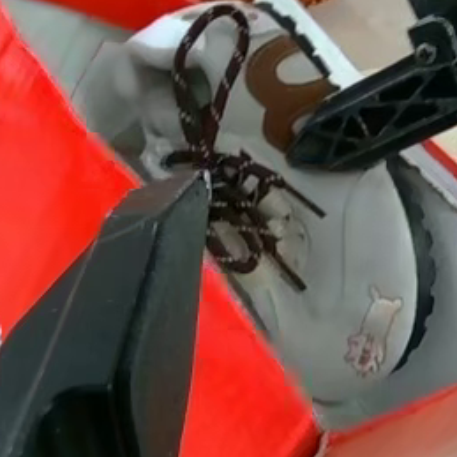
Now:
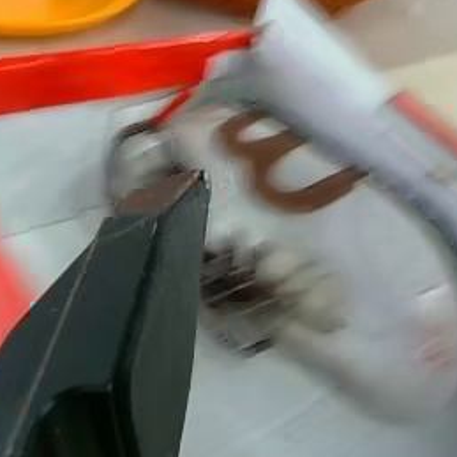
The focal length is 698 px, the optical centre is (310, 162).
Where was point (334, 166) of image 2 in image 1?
moved
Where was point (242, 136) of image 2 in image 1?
moved
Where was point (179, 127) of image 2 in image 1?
moved
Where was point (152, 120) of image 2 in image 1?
moved
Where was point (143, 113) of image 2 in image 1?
moved
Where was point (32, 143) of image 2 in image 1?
out of view
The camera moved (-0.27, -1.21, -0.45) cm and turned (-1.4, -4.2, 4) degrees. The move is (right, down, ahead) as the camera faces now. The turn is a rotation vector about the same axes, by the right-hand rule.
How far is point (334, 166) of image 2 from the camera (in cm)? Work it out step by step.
Match in image 1: it moved, so can't triangulate
Depth by eye ≈ 24.9 cm
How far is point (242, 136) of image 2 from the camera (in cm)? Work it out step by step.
Match in image 1: it moved, so can't triangulate
Depth by eye ≈ 25.9 cm
